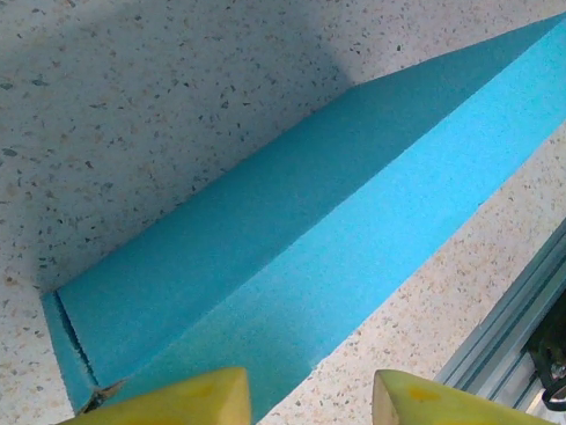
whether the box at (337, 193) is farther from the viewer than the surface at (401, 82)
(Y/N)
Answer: N
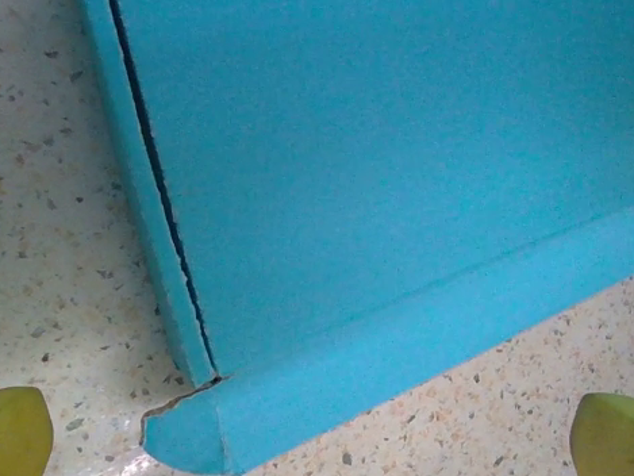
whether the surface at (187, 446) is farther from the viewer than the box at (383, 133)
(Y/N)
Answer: N
